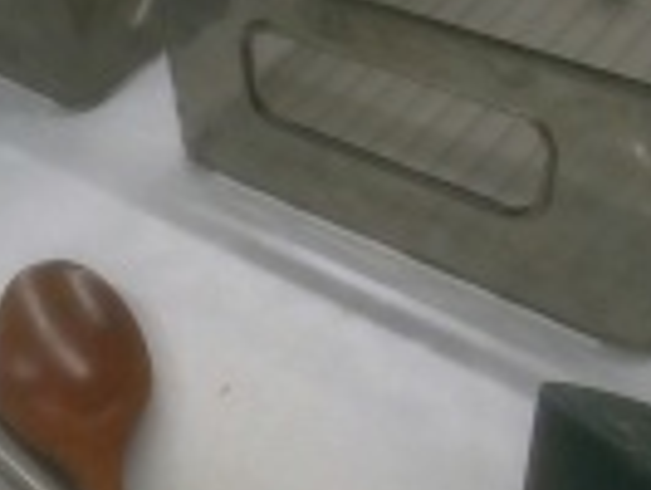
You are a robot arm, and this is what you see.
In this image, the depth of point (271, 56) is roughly 28.1 centimeters.
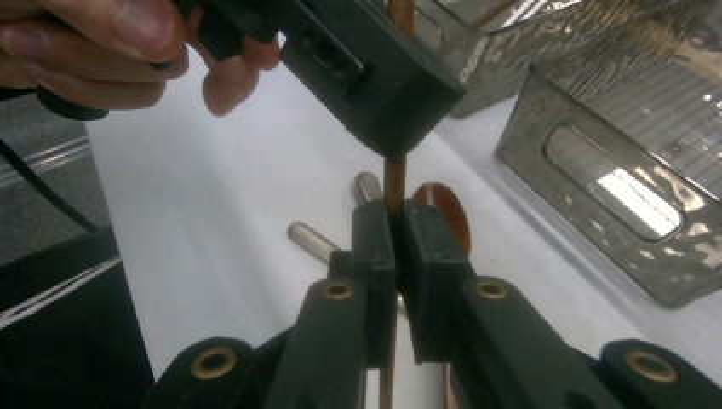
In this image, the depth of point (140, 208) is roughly 25.2 centimeters.
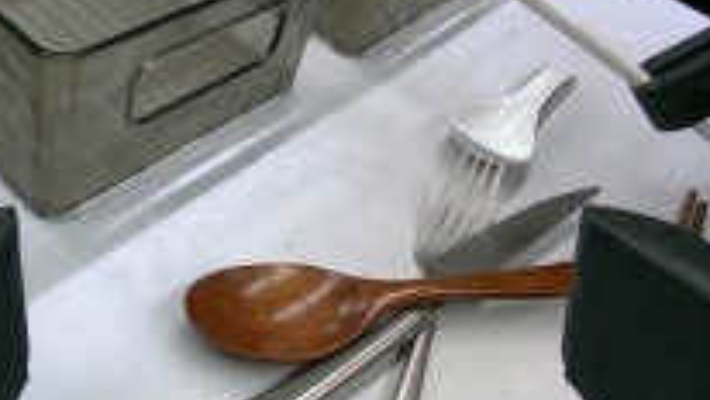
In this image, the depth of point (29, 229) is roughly 25.9 centimeters.
